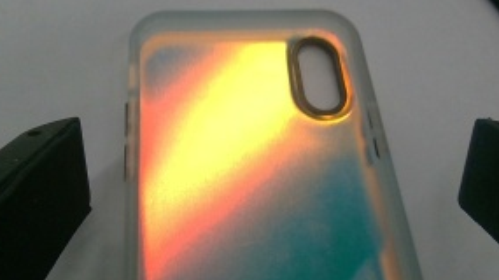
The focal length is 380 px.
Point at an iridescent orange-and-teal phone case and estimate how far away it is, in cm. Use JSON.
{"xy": [256, 205], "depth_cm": 11.0}
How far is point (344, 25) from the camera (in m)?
0.141
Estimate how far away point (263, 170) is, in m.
0.114
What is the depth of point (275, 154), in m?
0.117
